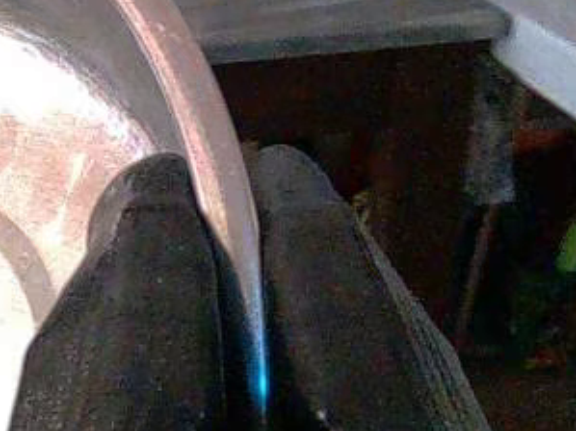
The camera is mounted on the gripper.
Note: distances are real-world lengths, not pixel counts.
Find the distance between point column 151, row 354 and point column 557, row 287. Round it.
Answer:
approximately 109 cm
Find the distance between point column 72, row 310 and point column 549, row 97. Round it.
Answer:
approximately 50 cm
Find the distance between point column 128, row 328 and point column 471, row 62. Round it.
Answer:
approximately 55 cm
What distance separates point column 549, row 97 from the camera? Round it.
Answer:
approximately 53 cm
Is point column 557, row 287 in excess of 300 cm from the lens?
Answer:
no
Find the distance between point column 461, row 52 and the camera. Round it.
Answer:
approximately 57 cm
